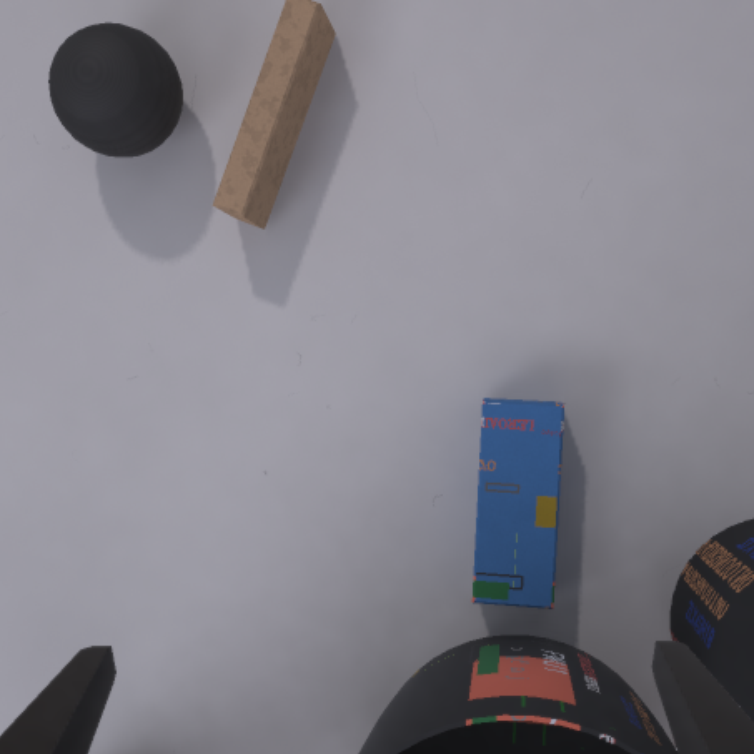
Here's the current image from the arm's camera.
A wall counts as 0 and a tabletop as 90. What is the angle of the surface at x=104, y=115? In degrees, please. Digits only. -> 51
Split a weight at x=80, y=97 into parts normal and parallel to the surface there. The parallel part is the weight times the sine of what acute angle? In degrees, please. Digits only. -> 24
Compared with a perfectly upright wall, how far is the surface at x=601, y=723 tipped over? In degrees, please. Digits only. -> 0
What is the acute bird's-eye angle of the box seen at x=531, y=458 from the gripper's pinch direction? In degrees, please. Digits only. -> 87
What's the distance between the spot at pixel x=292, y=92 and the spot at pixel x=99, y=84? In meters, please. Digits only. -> 0.056
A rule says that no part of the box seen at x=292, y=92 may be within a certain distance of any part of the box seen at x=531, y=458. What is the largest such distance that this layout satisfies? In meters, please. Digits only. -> 0.092
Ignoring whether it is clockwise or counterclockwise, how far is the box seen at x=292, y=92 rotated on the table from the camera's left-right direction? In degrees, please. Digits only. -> 69
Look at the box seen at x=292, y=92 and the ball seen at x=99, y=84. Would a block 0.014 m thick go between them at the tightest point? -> yes
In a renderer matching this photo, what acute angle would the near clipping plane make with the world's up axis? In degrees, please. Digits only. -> 81
